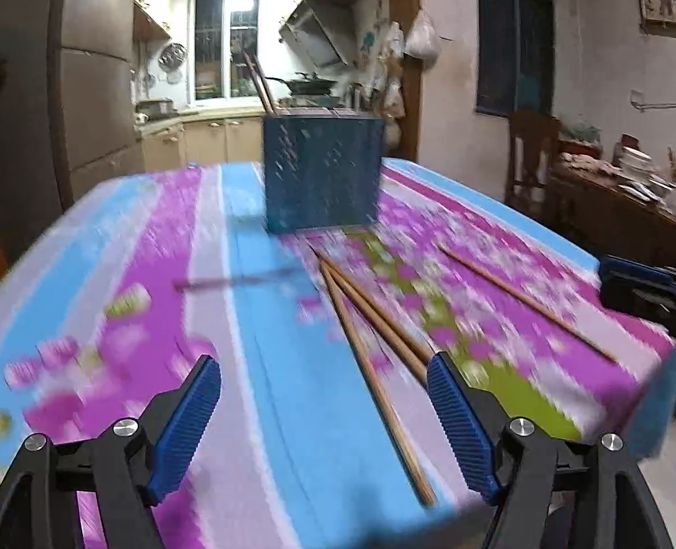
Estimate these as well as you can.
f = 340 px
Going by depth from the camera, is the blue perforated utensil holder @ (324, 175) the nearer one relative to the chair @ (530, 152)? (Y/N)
Y
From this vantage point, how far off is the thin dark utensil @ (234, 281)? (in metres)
0.311 m
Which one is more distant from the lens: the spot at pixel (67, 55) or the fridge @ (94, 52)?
the fridge @ (94, 52)
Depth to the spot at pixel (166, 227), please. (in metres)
0.419 m
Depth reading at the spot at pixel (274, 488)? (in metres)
0.144 m
